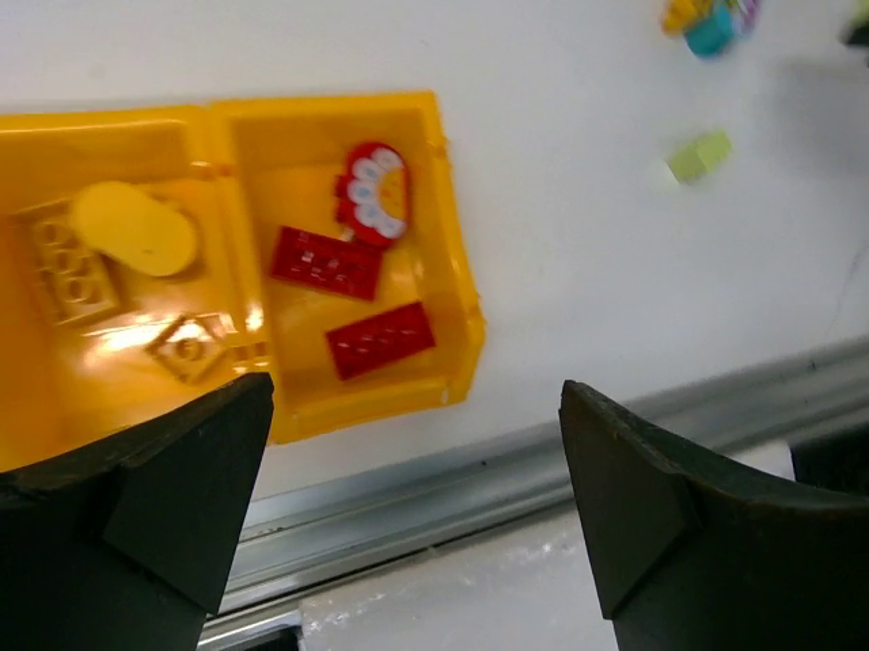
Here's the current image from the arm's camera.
Distance from the claw tips to the yellow tray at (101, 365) is estimated at nine inches.
